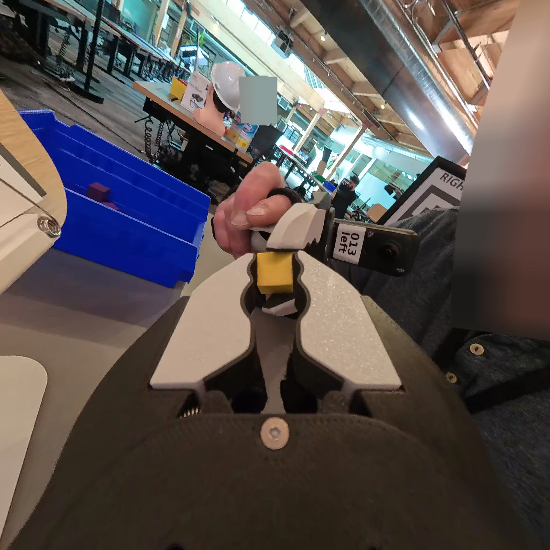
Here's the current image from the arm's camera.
[request] For this image, determine the depth of the surface at (353, 59). Round it.
[reply] Its depth is about 3.5 metres.
[request] How far away does the surface at (123, 39) sit from the point where this was shot? Round it.
[reply] That's 3.9 metres.
[request] In the actual world, the surface at (96, 73) is how far from the surface at (123, 39)? Round it.
[reply] Straight line: 0.7 metres.
